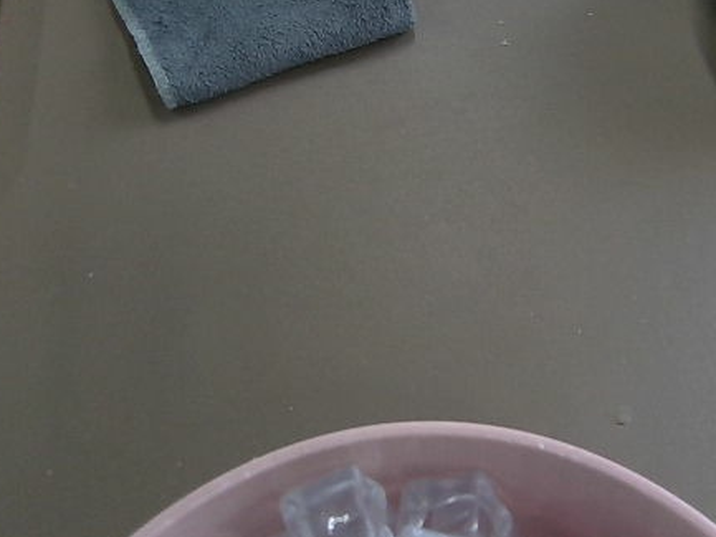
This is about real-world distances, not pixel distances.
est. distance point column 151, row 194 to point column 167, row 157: 18 mm.
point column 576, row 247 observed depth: 309 mm.
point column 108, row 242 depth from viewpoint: 319 mm.
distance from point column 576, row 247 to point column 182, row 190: 166 mm.
